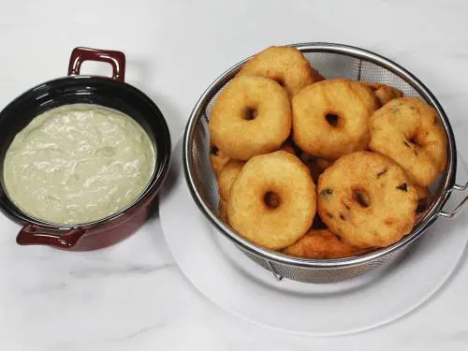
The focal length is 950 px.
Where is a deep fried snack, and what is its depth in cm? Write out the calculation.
Location: (367, 199)
Opposite edges: (322, 173), (412, 226)
Size in the image = sqrt((412 - 322)^2 + (226 - 173)^2) = 104 px
Actual size: about 7.2 cm
Distance from the camera = focal length * actual size / size in the image = 950 * 7.2 / 104 = 65.8 cm
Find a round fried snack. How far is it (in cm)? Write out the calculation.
Location: (275, 212)
Opposite edges: (262, 245), (284, 152)
Size in the image = sqrt((284 - 262)^2 + (245 - 152)^2) = 96 px
Actual size: about 6.8 cm
Distance from the camera = focal length * actual size / size in the image = 950 * 6.8 / 96 = 67.3 cm
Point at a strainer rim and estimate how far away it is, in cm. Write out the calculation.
Location: (336, 261)
Opposite edges: (184, 175), (456, 151)
Size in the image = sqrt((456 - 184)^2 + (175 - 151)^2) = 273 px
Actual size: about 19.7 cm
Distance from the camera = focal length * actual size / size in the image = 950 * 19.7 / 273 = 68.6 cm
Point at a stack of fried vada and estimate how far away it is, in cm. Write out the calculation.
Location: (321, 157)
Opposite edges: (209, 127), (428, 189)
Size in the image = sqrt((428 - 209)^2 + (189 - 127)^2) = 228 px
Actual size: about 16.3 cm
Distance from the camera = focal length * actual size / size in the image = 950 * 16.3 / 228 = 67.9 cm
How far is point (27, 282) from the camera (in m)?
0.758
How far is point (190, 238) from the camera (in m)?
0.749
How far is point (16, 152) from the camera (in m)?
0.776
